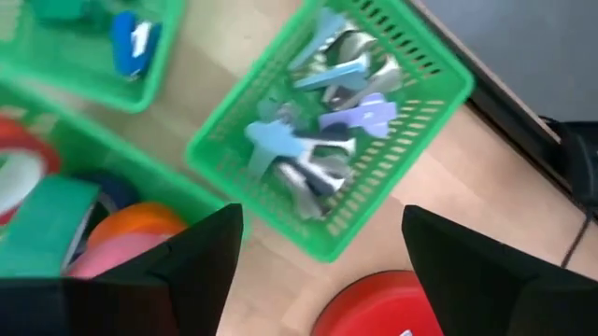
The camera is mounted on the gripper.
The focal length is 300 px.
What's the distance to the spot at 19,232 from the camera position? No need to be exact. Use a full sentence.
=> Seen from the camera, the spot at 19,232 lies at a depth of 6 in.
Work out how far the spot at 47,148 is from the camera's viewpoint. No need to be exact. Use a full sentence.
=> The photo places the spot at 47,148 at a depth of 7 in.
Checking: how far is the spot at 457,71 from my camera right now? No need to be exact. Use a full sentence.
=> Relative to the camera, the spot at 457,71 sits at a depth of 8 in.
Estimate how far from the lens the spot at 535,144 is. No need to be exact. Use a full sentence.
=> Looking through the camera, the spot at 535,144 is about 10 in away.
